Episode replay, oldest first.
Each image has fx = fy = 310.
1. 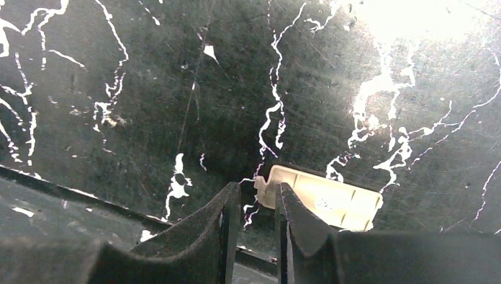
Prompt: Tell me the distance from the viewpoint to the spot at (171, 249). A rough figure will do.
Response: 3 in

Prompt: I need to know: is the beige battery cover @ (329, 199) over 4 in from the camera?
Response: Yes

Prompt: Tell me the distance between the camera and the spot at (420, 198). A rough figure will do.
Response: 6 in

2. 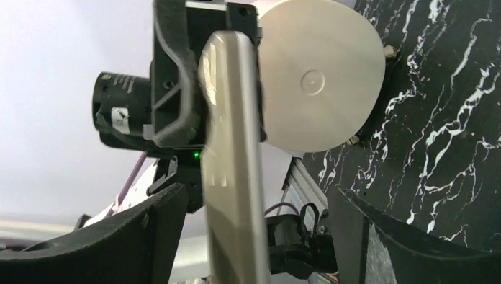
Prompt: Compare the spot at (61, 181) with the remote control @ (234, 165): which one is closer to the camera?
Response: The remote control @ (234, 165)

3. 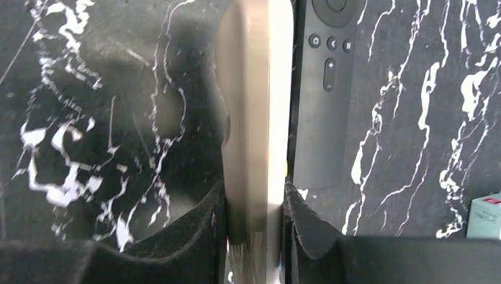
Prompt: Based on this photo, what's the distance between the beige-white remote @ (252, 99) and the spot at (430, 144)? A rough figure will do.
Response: 9 in

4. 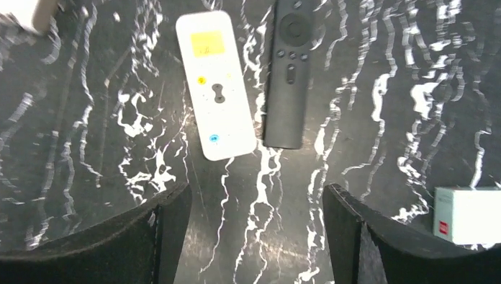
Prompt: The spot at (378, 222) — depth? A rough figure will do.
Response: 4 in

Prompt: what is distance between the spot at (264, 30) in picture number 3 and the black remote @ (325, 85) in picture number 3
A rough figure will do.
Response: 4 in

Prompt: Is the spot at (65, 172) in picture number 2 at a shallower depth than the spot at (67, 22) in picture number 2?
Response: No

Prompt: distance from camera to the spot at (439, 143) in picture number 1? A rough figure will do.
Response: 5 in

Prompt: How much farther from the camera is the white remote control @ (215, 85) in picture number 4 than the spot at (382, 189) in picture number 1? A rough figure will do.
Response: 5 in

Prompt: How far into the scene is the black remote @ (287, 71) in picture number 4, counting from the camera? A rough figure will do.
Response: 12 in

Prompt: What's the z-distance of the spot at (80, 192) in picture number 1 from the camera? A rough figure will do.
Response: 7 in

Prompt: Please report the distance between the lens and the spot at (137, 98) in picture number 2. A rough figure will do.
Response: 11 in

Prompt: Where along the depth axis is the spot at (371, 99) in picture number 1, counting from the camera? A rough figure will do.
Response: 5 in

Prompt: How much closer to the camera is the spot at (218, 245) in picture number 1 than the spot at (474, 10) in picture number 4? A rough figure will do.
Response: 10 in

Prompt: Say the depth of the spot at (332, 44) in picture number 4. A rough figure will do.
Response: 13 in

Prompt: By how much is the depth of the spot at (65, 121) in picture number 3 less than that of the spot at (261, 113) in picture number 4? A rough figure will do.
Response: 6 in

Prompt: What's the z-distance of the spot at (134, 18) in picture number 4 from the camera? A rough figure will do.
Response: 12 in

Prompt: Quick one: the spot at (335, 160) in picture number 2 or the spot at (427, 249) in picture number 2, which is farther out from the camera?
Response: The spot at (335, 160) in picture number 2

